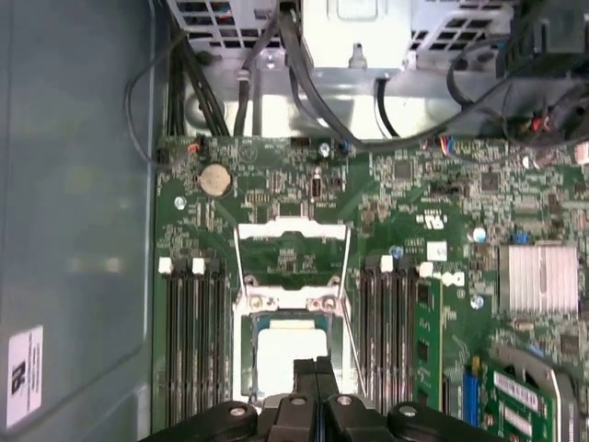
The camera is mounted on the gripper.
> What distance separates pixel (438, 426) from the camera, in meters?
0.094 meters
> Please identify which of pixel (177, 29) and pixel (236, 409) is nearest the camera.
pixel (236, 409)
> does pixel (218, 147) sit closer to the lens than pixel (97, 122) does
no
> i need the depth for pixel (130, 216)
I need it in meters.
0.209 meters
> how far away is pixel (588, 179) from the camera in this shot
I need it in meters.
0.240 meters
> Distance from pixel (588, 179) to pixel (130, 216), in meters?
0.292 meters
